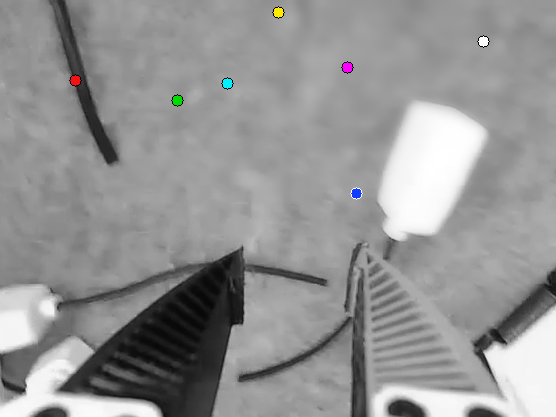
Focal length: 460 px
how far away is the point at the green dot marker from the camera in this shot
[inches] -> 7.3 in.
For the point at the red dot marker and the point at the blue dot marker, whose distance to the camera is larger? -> The point at the blue dot marker.
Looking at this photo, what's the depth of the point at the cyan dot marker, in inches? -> 7.2 in.
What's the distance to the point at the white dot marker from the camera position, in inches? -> 7.0 in.
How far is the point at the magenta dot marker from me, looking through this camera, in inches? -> 7.1 in.
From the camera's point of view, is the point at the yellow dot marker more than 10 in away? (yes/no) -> No.
